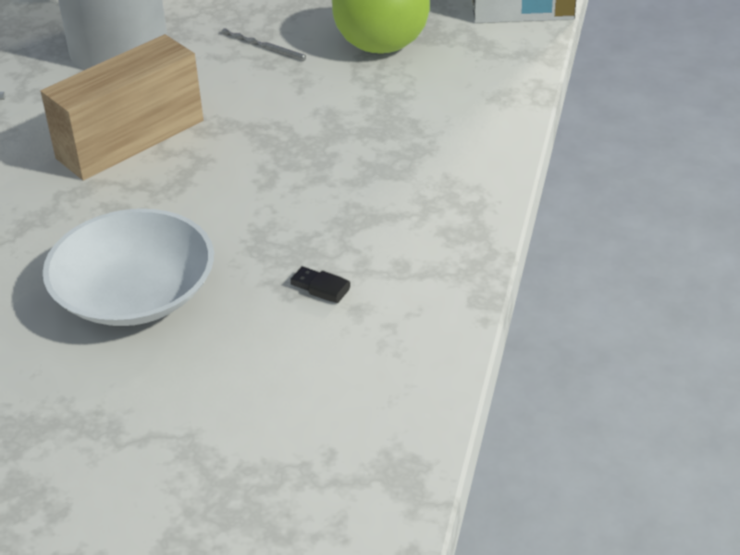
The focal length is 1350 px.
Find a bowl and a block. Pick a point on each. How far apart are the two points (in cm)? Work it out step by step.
Bowl: pixel (129, 266), depth ≈ 72.1 cm
Block: pixel (123, 105), depth ≈ 77.9 cm
Offset across the image ≈ 9.5 cm
Depth offset = 77.9 − 72.1 = 5.8 cm
Total distance = √(offset across the image² + depth offset²) = √(9.5² + 5.8²) = 11.1 cm
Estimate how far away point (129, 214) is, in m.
0.73
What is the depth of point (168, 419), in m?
0.64
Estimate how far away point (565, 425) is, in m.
1.51
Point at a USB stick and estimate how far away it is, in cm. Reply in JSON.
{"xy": [321, 284], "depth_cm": 70.0}
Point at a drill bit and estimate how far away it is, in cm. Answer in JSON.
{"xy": [266, 45], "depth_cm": 88.5}
